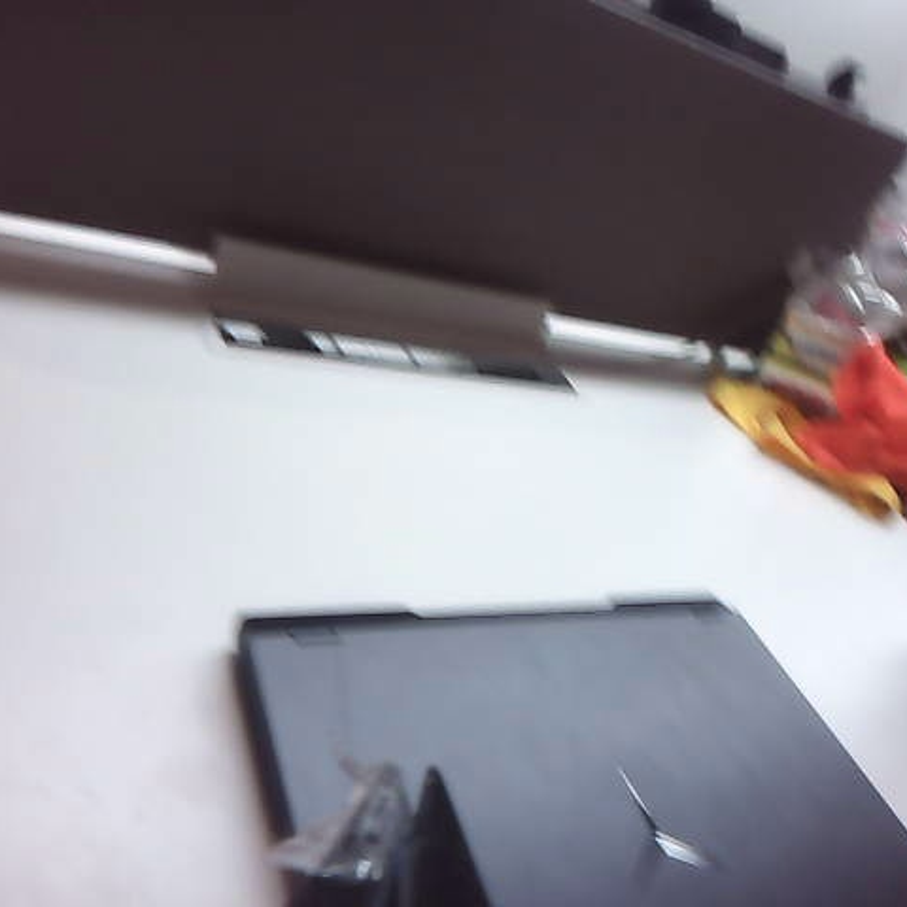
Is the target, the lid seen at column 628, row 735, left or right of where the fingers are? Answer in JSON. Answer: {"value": "right"}
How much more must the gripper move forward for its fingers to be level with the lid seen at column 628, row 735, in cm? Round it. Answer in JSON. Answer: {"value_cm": 29}
